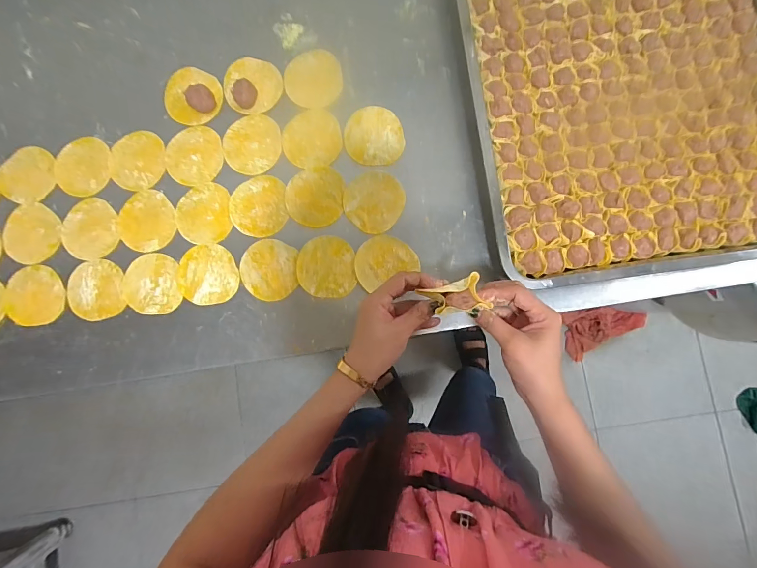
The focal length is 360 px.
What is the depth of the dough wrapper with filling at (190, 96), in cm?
51.0
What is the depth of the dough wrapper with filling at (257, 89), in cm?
50.6
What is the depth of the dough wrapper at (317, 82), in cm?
50.6
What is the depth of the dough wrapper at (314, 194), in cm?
49.0
